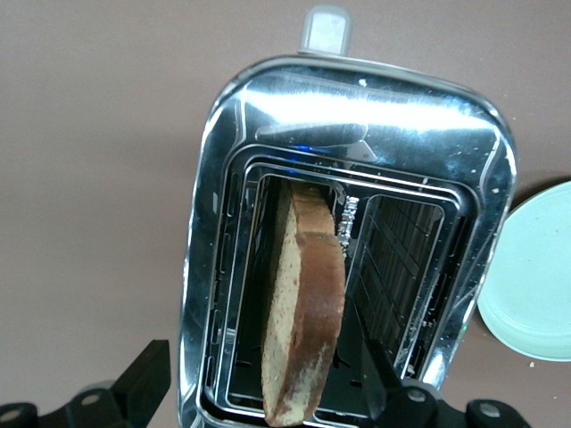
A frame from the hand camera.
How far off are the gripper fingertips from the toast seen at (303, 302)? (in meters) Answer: 0.049 m
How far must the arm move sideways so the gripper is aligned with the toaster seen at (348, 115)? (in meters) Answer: right 0.036 m
